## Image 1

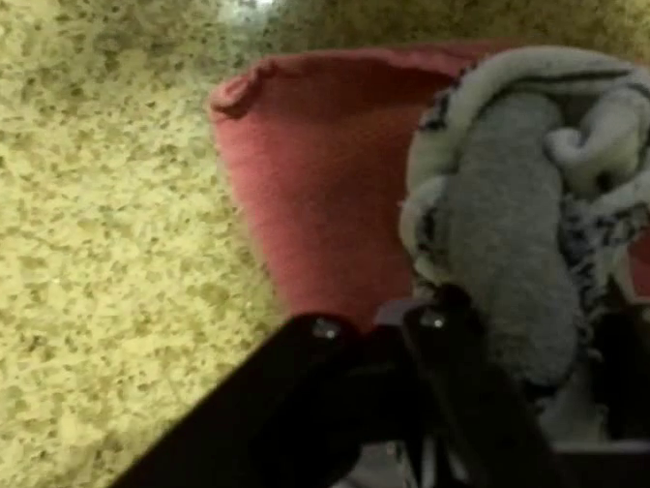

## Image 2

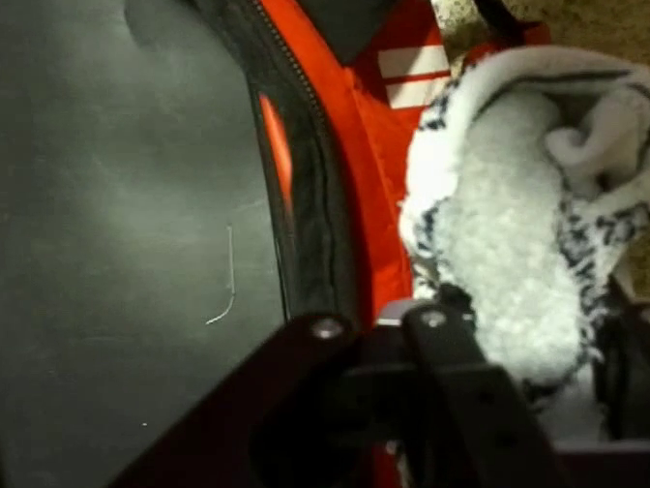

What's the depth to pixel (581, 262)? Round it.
About 13 cm.
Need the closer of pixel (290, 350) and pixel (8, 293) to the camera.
That would be pixel (290, 350).
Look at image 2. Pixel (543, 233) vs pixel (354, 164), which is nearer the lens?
I'd say pixel (543, 233).
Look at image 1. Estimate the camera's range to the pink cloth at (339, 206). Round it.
Depth: 23 cm.
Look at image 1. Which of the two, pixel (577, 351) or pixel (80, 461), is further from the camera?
Farther: pixel (80, 461)
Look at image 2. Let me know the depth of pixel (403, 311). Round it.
Pixel (403, 311) sits about 14 cm away.
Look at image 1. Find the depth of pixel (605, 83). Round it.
It's roughly 15 cm from the lens.
